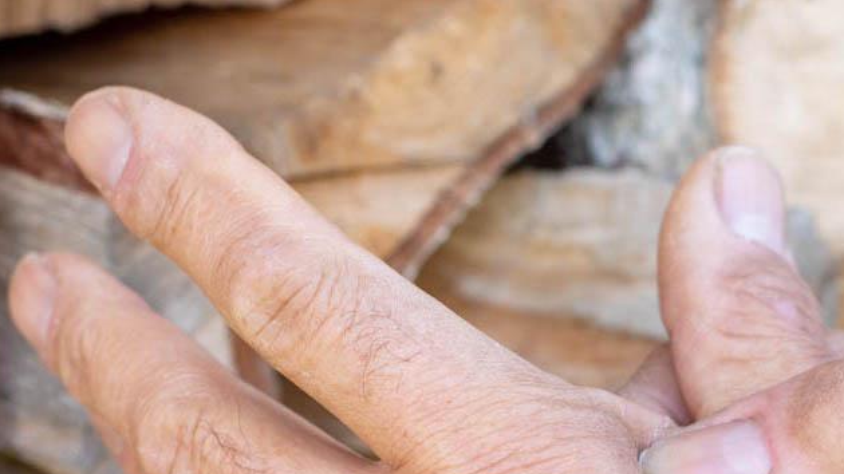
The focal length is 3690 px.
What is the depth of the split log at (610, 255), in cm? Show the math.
Endpoints: (460, 224), (834, 300)
Real span ~ 6.7 cm
Span in pixels = sqrt((834 - 460)**2 + (300 - 224)**2) = 382 px
Depth = focal length * real span / span in pixels = 3690 * 6.7 / 382 = 64.7 cm
